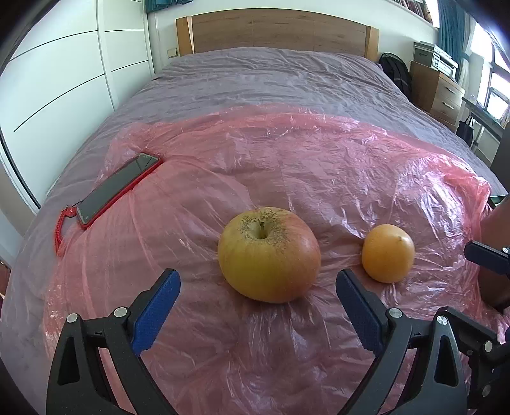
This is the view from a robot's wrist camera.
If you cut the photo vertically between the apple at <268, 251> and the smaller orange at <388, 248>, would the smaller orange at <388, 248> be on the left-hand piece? No
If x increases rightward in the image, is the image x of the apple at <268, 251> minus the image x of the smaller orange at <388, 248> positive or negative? Negative
